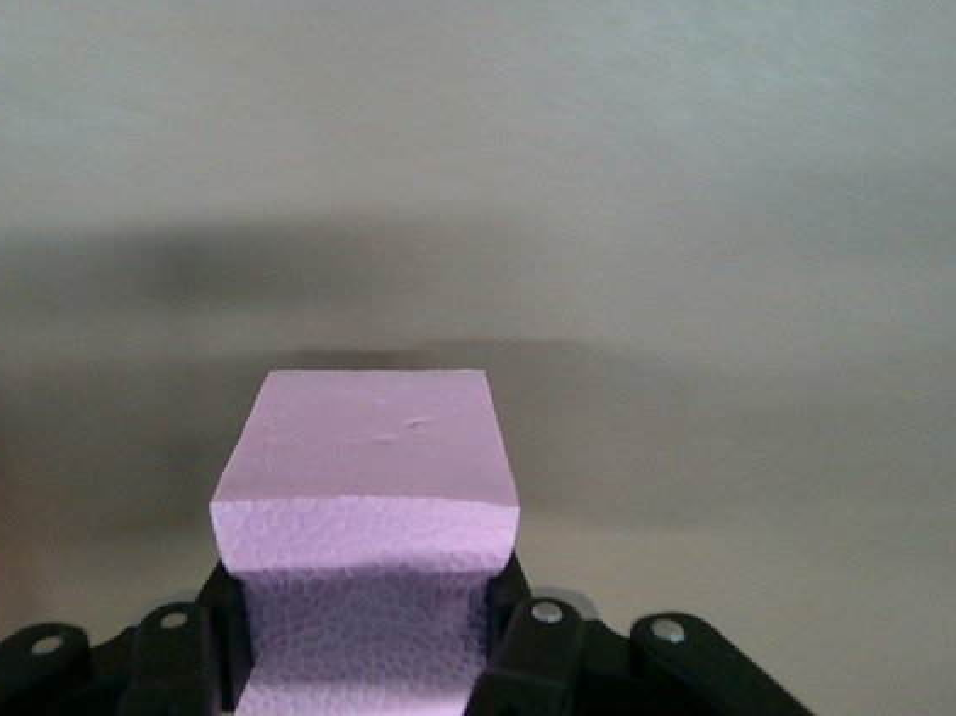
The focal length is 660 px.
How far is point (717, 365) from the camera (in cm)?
22.6
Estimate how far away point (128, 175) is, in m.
0.230
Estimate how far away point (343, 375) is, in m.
0.172
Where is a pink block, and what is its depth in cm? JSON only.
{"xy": [365, 503], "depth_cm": 11.9}
